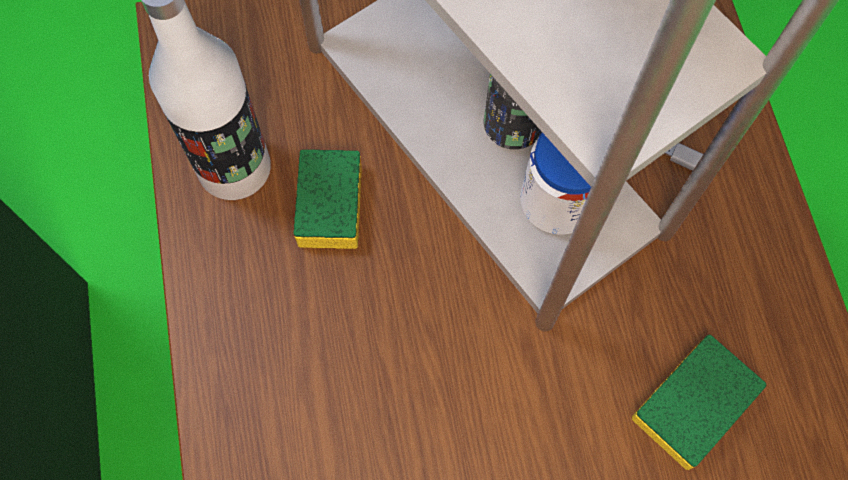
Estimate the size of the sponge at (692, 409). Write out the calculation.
Physical size ≈ 11.0 cm
Edges: (660, 445), (738, 359)
Size in the image = √((738 - 660)² + (445 - 359)²) = 116 px
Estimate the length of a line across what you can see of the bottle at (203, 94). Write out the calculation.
Physical size ≈ 7.3 cm
Edges: (162, 109), (244, 81)
Size in the image = √((244 - 162)² + (109 - 81)²) = 87 px
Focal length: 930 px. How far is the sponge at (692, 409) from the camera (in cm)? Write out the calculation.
Distance = focal length × physical size / size in the image = 930 × 11.0 / 116 = 88.2 cm
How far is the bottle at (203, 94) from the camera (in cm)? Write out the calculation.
Distance = focal length × physical size / size in the image = 930 × 7.3 / 87 = 78.0 cm
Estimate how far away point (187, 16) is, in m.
0.715
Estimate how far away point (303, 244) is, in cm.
92.6
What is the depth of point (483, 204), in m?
0.938
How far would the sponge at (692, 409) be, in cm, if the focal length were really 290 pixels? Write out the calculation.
Distance = focal length × physical size / size in the image = 290 × 11.0 / 116 = 27.5 cm
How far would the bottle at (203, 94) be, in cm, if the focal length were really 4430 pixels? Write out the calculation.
Distance = focal length × physical size / size in the image = 4430 × 7.3 / 87 = 371.7 cm
